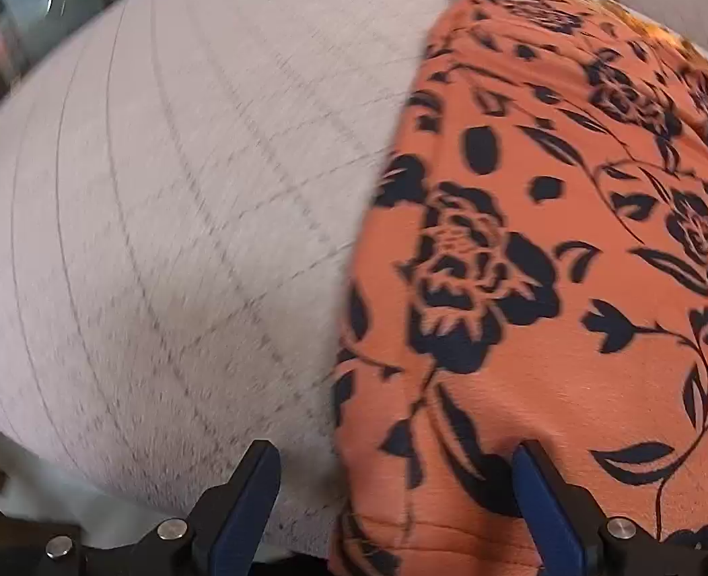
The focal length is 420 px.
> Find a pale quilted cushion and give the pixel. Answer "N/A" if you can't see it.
(159, 180)
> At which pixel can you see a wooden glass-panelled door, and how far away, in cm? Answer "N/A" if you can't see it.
N/A
